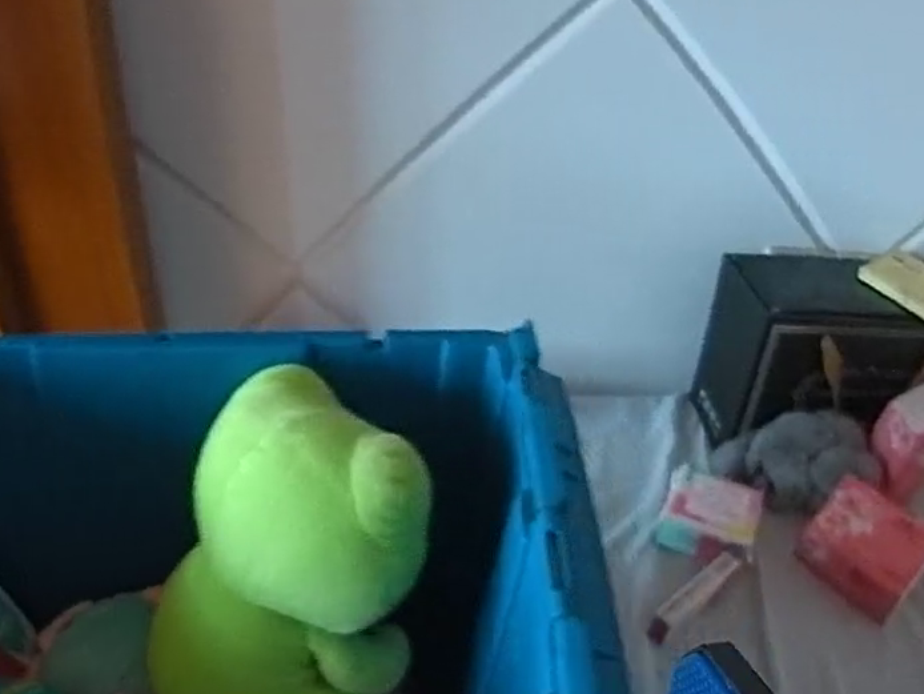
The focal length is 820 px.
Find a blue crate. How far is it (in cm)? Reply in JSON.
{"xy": [59, 450], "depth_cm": 49.0}
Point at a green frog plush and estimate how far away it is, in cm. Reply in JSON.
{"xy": [266, 654], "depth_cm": 39.0}
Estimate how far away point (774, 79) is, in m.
0.646
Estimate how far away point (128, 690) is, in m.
0.452
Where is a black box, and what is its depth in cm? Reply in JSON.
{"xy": [776, 307], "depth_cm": 66.3}
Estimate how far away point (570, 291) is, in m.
0.809
